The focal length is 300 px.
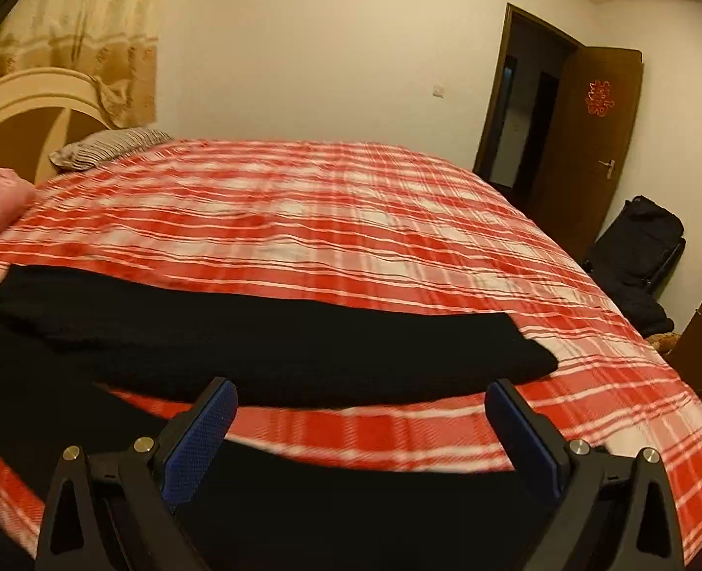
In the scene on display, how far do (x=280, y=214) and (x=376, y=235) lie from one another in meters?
0.19

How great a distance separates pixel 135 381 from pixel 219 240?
297 mm

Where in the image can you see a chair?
[640, 245]

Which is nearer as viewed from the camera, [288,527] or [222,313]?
[288,527]

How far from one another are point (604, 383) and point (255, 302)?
16.38 inches

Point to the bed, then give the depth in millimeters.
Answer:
(307, 201), 614 millimeters

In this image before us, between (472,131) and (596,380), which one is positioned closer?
(596,380)

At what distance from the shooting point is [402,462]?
189 mm

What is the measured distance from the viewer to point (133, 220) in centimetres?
47.7

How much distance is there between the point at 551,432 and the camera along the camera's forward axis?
7.1 centimetres

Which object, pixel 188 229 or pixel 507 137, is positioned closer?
pixel 188 229

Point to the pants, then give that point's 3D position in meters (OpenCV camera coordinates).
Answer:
(258, 343), at (-0.091, 0.056, 0.281)

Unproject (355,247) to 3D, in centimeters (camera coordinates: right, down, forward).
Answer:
(0.7, -6.1, 47.8)

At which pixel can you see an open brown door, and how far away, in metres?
(586, 142), 1.714 metres

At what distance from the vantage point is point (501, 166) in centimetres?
373.4

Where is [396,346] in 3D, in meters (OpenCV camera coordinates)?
(0.046, 0.062, 0.299)

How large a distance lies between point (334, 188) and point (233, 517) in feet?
2.28

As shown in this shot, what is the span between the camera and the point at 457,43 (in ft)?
5.46

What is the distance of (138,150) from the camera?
105.0 cm

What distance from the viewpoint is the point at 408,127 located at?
6.857 feet

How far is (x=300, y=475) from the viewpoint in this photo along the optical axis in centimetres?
17.6
